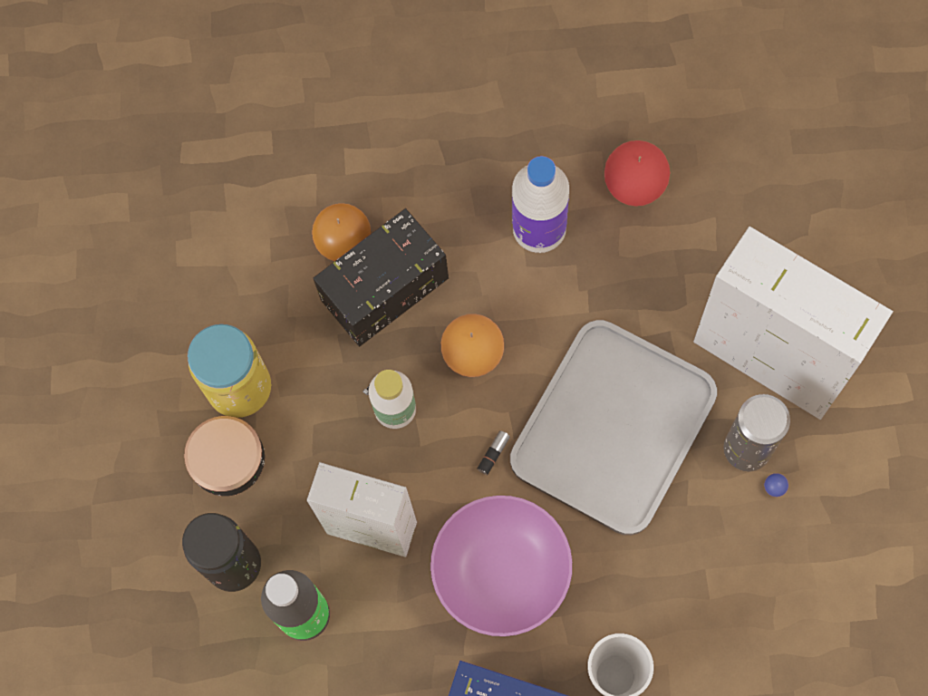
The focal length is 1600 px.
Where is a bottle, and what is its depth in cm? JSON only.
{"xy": [392, 399], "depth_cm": 171.6}
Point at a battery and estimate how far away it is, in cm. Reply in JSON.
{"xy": [493, 452], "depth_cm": 177.3}
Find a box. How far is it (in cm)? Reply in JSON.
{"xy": [381, 276], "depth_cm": 176.9}
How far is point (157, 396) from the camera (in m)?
1.819
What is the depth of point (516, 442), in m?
1.778
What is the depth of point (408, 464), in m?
1.786
